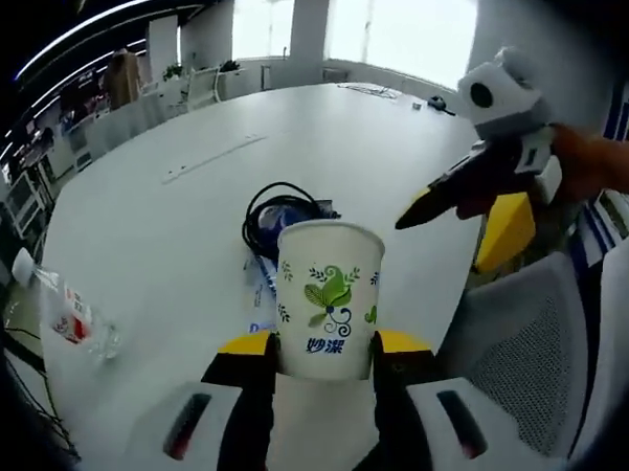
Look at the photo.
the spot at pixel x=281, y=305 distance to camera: 10.9 cm.
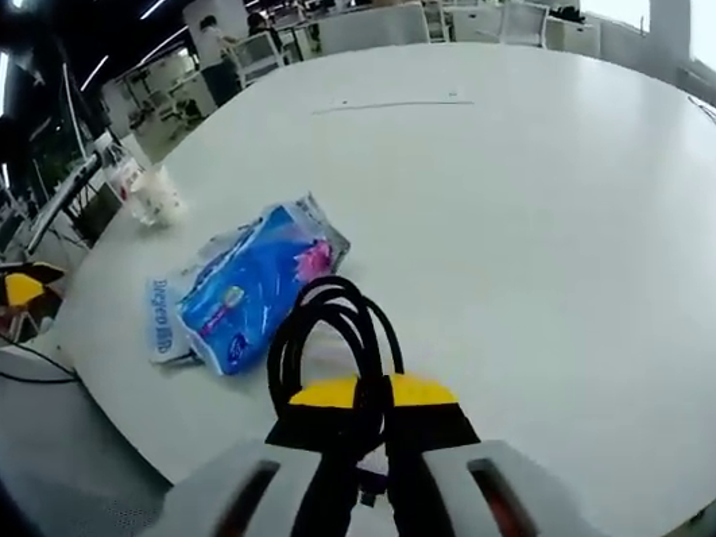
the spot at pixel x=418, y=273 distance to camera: 22.0 cm.
